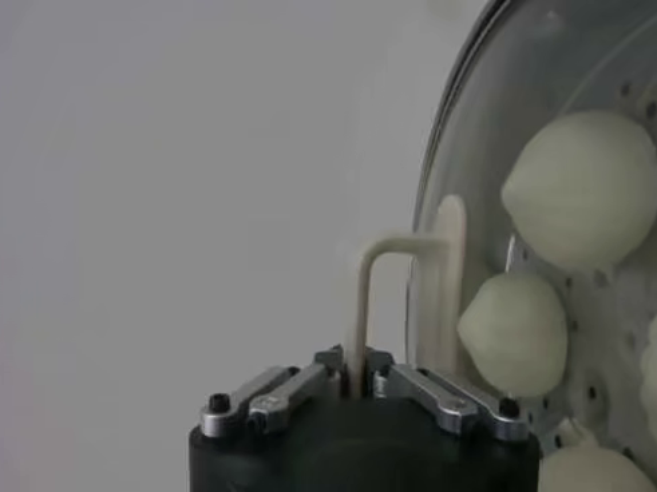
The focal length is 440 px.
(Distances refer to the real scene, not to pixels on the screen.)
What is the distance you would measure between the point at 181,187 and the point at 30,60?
21.7 cm

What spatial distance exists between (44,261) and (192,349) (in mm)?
200

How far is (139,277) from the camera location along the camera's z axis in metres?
0.51

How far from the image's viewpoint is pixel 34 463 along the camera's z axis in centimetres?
50.2

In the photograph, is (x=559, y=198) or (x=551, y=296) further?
(x=551, y=296)

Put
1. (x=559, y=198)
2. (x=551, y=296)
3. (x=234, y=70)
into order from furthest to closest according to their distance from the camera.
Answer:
(x=234, y=70), (x=551, y=296), (x=559, y=198)

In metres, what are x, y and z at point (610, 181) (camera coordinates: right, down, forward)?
(0.123, -0.028, 0.189)

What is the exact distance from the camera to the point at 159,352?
1.662ft

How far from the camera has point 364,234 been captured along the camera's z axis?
48.9 cm

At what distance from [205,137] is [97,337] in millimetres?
262

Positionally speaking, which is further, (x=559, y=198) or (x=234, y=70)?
(x=234, y=70)

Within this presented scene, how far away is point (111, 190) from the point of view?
0.51m

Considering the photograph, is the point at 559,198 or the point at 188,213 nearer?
the point at 559,198

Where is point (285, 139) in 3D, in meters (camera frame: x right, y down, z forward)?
(-0.047, -0.117, 0.487)

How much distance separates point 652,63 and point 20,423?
65.5 centimetres

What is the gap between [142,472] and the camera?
500 mm

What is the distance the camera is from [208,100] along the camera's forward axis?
48.7cm

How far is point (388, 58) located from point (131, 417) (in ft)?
1.64

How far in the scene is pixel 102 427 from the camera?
1.651 feet

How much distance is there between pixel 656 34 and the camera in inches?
7.81

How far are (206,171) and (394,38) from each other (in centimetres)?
25.8

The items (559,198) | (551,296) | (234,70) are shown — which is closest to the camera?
(559,198)

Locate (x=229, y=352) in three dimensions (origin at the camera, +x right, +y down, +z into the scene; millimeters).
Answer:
(-113, 122, 506)
